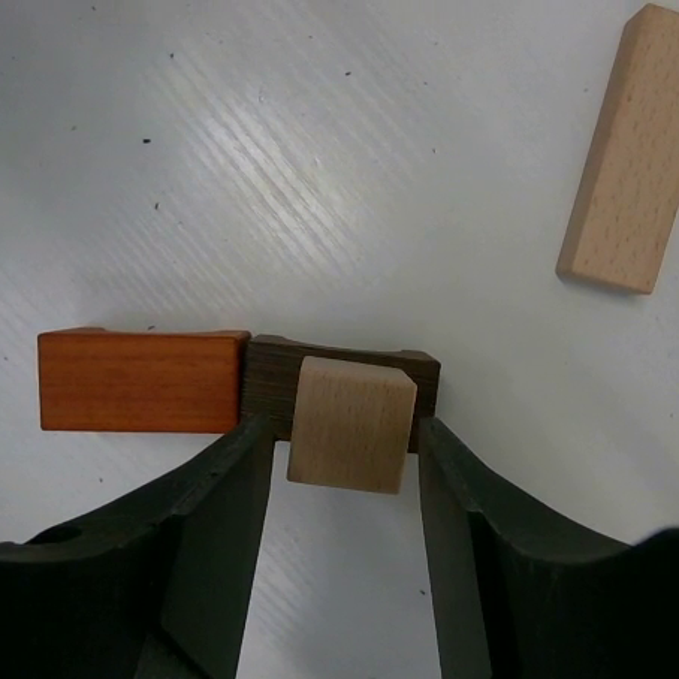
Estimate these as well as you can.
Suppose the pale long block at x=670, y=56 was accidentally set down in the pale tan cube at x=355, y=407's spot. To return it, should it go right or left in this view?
right
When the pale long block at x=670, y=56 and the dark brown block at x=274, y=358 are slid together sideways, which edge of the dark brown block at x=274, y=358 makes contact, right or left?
right
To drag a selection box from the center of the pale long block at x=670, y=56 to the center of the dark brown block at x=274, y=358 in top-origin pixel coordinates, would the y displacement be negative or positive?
positive
